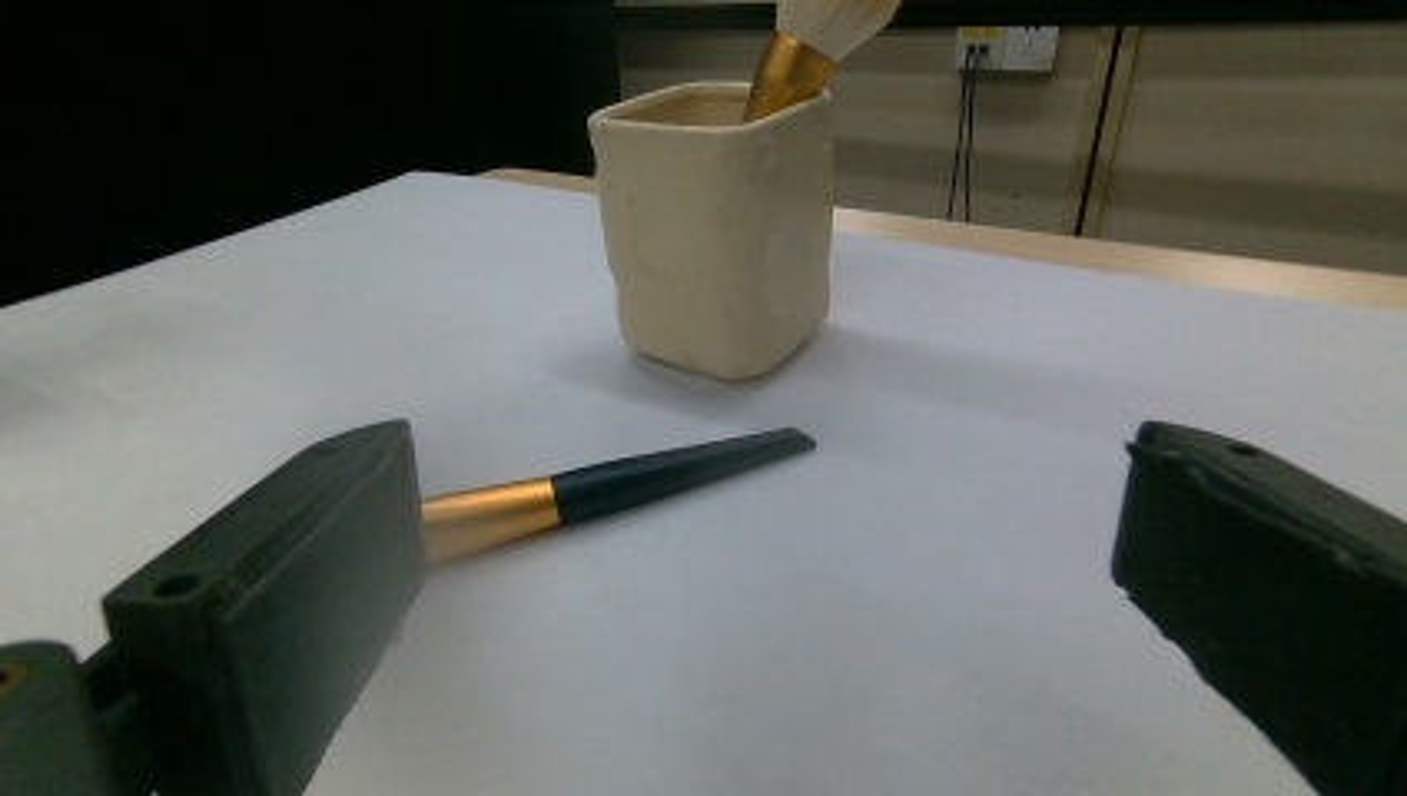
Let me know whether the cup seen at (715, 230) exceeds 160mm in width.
no
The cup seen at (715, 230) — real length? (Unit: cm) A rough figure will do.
around 14cm
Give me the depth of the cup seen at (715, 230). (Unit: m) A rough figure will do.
around 0.27m
